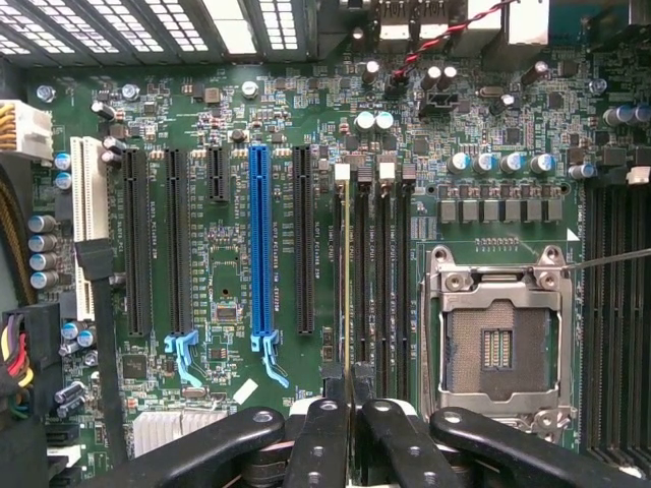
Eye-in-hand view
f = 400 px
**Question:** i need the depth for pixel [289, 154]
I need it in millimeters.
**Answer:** About 198 millimeters

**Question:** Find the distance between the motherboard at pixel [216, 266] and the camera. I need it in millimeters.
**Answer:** About 200 millimeters

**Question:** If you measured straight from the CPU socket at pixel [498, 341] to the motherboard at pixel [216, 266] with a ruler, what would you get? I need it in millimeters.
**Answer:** About 146 millimeters

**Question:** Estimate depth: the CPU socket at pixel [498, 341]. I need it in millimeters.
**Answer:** About 199 millimeters

